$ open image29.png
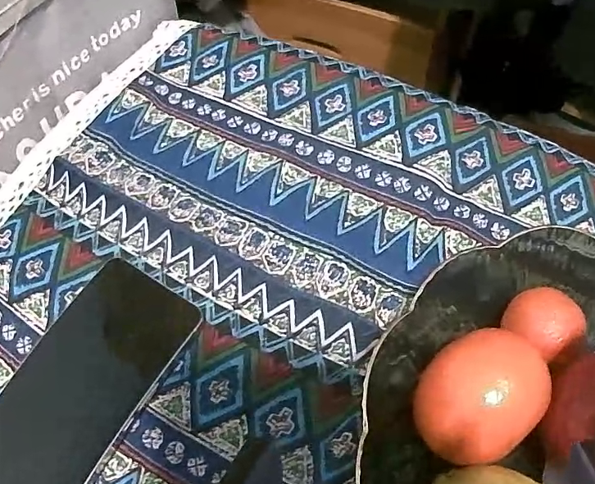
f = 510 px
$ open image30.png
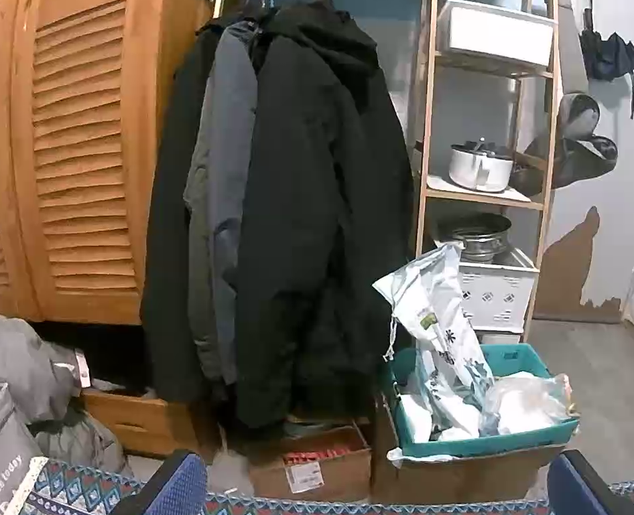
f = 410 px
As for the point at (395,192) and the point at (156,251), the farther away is the point at (395,192).
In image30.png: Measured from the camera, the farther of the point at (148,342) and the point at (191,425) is the point at (191,425).
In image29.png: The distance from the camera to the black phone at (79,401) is 24 cm.
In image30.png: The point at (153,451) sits 92 cm from the camera.
